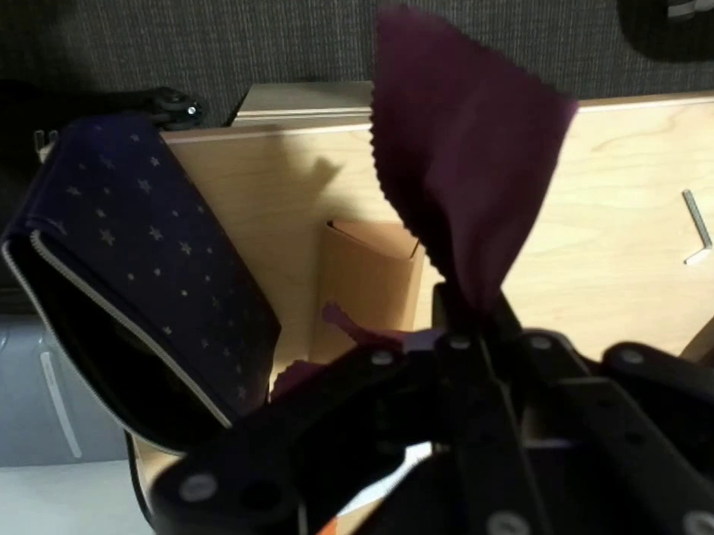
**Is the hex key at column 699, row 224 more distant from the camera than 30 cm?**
yep

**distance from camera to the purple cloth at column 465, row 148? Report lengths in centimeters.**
It's 13.6 cm away.

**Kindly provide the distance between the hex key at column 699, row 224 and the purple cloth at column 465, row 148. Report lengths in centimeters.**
About 34.7 cm apart.

